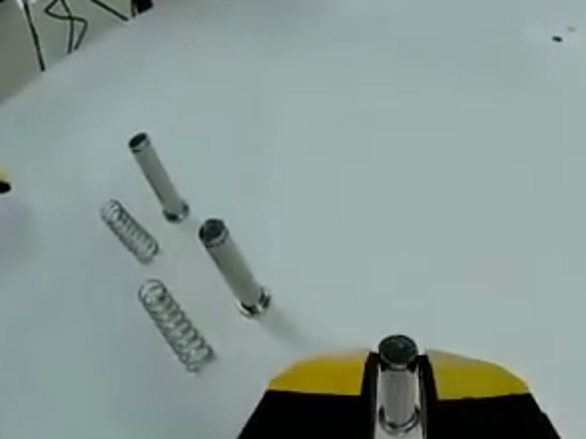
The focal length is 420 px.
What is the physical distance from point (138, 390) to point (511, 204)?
0.22 metres

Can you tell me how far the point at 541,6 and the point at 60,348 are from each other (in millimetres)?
552

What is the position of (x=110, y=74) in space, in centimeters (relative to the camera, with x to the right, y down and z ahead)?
(-21.4, -15.5, 42.9)

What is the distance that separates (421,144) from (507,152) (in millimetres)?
57

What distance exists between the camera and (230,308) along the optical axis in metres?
0.21

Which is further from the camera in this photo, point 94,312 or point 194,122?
point 194,122

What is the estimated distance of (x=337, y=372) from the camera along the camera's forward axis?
0.325ft

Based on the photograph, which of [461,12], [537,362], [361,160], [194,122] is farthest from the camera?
[461,12]

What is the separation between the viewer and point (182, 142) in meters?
0.31

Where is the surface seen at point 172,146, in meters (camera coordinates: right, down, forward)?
(-0.093, -0.053, 0.311)

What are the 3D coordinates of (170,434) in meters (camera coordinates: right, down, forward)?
(-0.059, 0.095, 0.166)

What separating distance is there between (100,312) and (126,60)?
33.5cm

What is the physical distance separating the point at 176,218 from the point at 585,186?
250 mm

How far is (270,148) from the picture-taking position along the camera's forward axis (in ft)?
0.94

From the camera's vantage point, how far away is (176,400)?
177 mm

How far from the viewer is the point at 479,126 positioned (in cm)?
26.5

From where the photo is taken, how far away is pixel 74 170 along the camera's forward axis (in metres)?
0.32

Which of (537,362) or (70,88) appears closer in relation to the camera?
(537,362)

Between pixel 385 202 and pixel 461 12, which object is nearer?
pixel 385 202

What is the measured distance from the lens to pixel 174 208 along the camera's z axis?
247 mm

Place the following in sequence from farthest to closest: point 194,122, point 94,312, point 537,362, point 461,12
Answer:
point 461,12
point 194,122
point 94,312
point 537,362

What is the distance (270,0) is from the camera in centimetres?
48.0

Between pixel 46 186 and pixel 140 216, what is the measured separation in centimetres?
12.1
